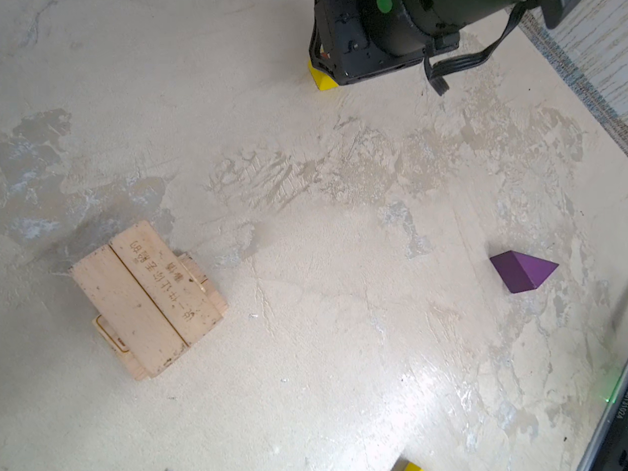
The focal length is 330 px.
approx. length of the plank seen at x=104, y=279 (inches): 2.9
